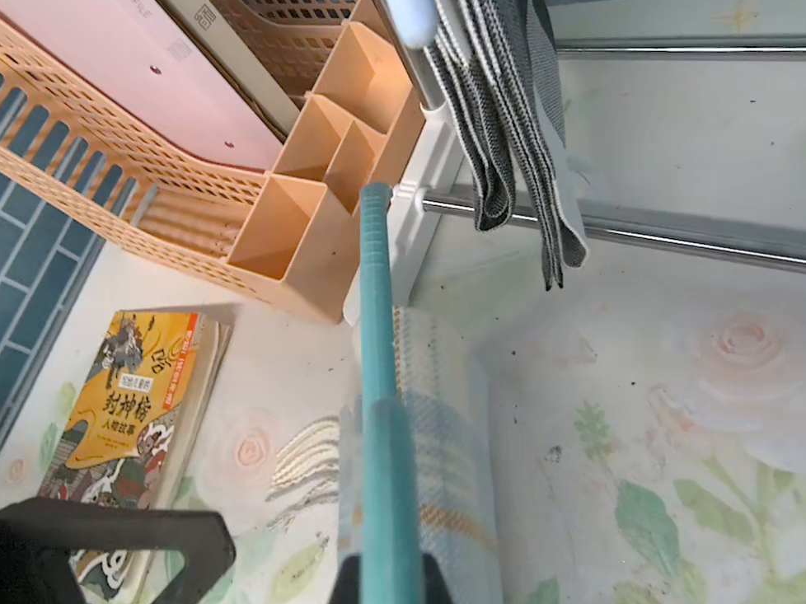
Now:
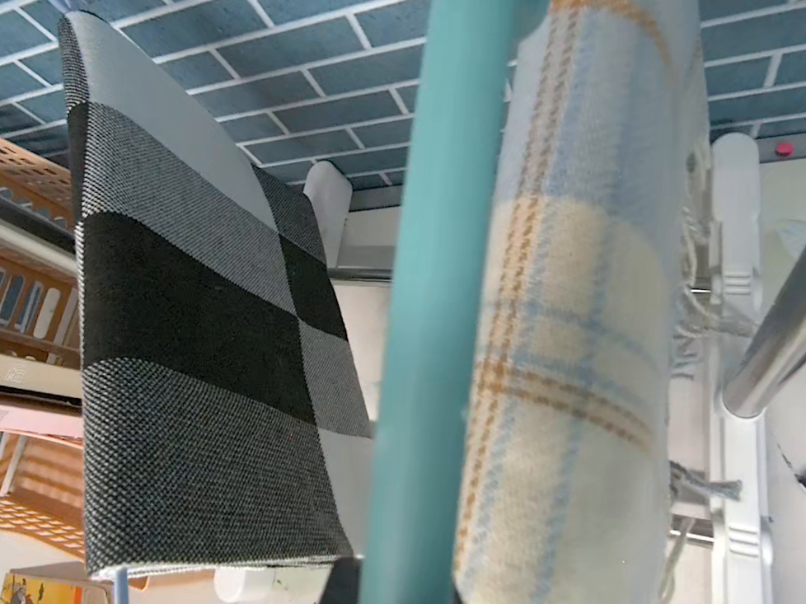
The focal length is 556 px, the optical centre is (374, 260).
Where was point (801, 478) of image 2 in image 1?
out of view
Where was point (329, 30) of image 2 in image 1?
out of view
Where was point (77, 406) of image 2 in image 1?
[242, 93]
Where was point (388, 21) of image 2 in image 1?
out of view
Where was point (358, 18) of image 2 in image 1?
out of view
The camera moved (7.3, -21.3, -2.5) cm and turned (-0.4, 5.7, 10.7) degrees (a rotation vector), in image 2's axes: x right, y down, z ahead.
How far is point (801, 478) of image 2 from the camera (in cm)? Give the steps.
In image 1: out of view, so can't triangulate
Depth by eye ≈ 37.5 cm
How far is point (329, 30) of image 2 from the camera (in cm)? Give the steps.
In image 1: out of view, so can't triangulate
Depth by eye ≈ 42.0 cm
